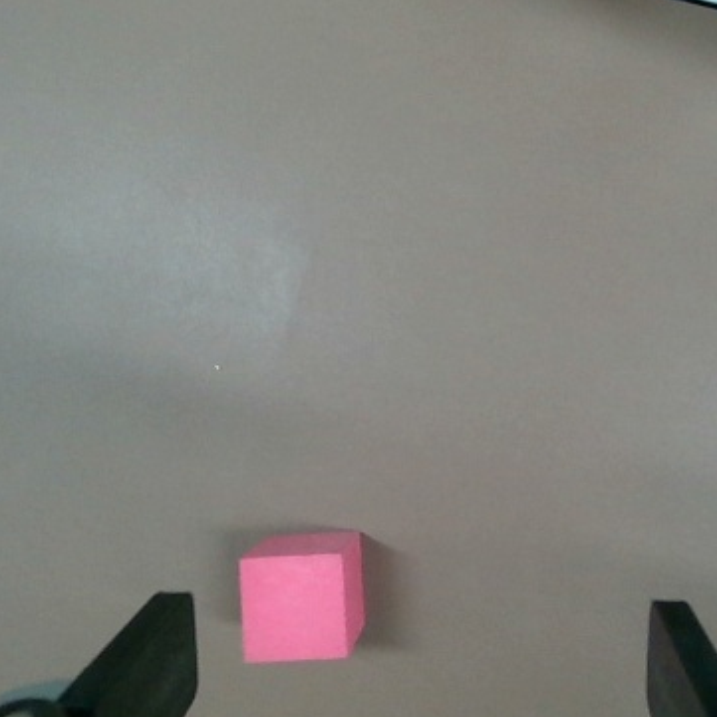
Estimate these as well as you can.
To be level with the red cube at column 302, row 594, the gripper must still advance 258 mm.
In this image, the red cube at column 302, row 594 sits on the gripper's left.
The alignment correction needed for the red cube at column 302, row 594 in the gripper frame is 84 mm to the left and 98 mm down.
